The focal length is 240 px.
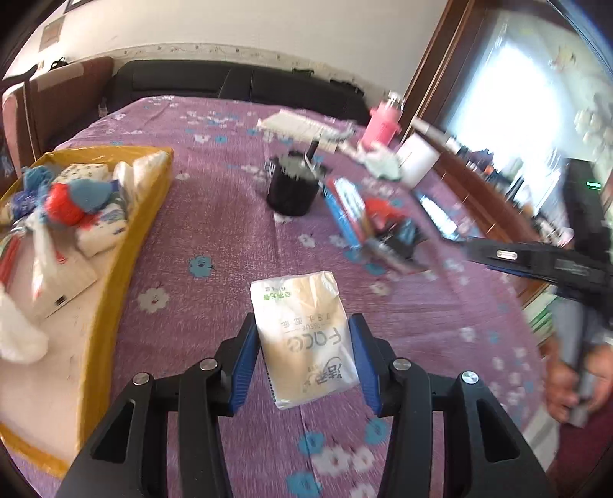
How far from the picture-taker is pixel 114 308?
4.37 inches

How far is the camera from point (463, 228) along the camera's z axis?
16.72 inches

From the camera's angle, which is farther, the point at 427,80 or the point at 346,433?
the point at 427,80

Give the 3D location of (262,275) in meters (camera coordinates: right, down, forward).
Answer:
(-0.037, 0.015, 0.201)

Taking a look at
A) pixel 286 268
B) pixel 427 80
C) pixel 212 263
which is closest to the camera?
pixel 212 263

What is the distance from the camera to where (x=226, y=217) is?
235 millimetres

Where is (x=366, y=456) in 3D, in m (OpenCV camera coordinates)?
(0.043, 0.139, 0.117)

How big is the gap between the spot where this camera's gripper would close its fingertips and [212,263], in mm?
104

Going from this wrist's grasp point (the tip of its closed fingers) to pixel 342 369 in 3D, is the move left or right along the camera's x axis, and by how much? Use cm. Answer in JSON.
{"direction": "right", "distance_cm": 1.9}

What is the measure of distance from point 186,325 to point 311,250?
142mm

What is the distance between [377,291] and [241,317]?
0.139 meters

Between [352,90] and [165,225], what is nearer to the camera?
[165,225]

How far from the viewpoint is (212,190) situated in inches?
10.14

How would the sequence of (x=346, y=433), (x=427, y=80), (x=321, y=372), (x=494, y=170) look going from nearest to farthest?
(x=321, y=372) → (x=346, y=433) → (x=494, y=170) → (x=427, y=80)

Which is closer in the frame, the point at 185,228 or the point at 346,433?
the point at 346,433

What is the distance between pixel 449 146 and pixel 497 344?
117.8 centimetres

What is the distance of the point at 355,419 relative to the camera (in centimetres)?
13.7

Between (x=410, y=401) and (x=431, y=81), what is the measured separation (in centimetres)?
184.8

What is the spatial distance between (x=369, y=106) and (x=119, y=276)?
1996mm

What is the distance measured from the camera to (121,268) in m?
0.123

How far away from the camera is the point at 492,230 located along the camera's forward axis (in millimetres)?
787

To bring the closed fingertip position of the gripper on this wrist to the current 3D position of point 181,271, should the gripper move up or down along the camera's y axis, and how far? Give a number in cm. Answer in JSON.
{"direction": "up", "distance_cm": 2.4}

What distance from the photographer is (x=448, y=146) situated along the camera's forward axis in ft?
3.318

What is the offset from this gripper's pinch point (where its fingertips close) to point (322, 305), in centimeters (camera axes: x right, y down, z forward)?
(0.9, -1.0, -1.1)

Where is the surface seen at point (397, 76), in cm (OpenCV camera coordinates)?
(74.3, -146.8, 138.4)

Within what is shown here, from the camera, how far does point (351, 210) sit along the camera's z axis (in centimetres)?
25.0

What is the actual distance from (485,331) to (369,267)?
0.203 meters
